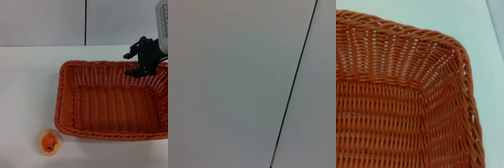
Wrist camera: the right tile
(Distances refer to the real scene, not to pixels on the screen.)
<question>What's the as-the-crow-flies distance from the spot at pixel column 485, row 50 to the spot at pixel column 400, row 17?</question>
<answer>Roughly 18.0 centimetres in a straight line.</answer>
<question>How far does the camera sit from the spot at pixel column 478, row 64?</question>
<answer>The depth is 41.3 centimetres.</answer>
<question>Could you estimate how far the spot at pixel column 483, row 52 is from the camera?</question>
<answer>Around 42.4 centimetres.</answer>
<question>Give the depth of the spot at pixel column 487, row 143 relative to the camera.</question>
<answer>I'd estimate 35.6 centimetres.</answer>
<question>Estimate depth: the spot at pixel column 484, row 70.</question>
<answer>About 41.2 centimetres.</answer>
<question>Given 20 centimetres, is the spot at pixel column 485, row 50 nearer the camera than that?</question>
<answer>no</answer>
